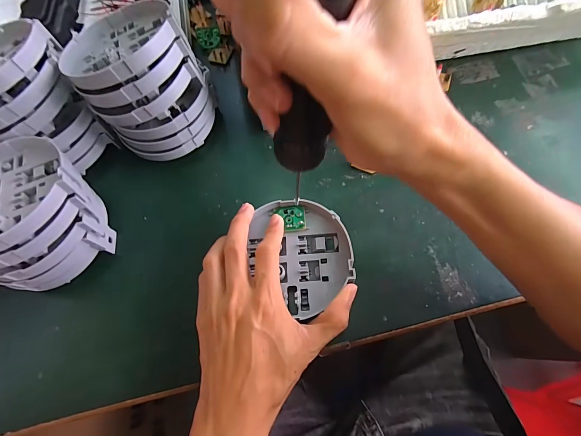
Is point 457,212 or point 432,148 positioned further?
point 457,212

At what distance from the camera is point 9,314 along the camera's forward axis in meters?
0.322

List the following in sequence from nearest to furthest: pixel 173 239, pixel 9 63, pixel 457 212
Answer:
1. pixel 457 212
2. pixel 9 63
3. pixel 173 239

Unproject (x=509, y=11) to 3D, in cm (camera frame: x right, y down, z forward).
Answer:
(20.5, -19.3, 30.0)

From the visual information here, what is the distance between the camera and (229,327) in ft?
0.764

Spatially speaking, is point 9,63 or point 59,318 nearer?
point 9,63

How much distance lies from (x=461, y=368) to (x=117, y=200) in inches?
20.07

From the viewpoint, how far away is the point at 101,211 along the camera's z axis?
0.296 metres

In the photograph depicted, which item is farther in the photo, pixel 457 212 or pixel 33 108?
pixel 33 108

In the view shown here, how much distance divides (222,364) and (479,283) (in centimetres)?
22.4

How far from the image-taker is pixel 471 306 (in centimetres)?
27.3

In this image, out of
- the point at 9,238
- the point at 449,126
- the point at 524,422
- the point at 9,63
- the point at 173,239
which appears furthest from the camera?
the point at 524,422

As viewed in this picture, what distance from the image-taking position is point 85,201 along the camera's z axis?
10.33 inches

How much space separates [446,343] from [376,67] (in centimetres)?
47.3

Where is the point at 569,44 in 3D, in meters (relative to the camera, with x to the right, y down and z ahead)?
(0.321, -0.199, 0.369)

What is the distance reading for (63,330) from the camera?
37.0 centimetres

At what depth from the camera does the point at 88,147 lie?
322 mm

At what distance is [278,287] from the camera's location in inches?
9.77

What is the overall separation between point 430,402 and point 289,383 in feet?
0.988

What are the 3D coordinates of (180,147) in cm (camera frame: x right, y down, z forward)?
(-11.1, -7.1, 32.2)

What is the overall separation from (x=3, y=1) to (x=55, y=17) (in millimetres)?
141

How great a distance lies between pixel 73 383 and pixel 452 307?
0.421 m

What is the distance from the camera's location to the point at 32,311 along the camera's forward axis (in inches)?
13.50
